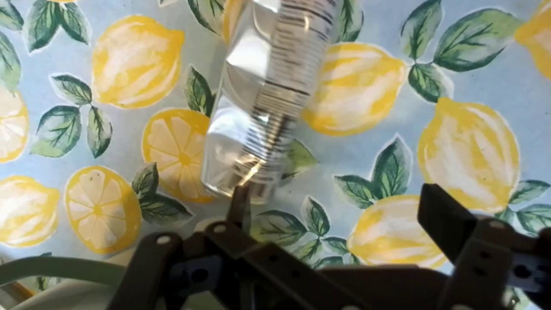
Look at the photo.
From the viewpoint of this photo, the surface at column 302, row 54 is 0.185 m away.
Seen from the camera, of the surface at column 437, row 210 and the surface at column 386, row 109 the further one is the surface at column 386, row 109.
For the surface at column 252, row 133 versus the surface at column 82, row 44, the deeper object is the surface at column 82, row 44.
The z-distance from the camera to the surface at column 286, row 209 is 0.257 m.
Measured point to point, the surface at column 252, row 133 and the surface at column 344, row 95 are 0.082 m apart.
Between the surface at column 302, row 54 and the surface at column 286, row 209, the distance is 0.126 m.
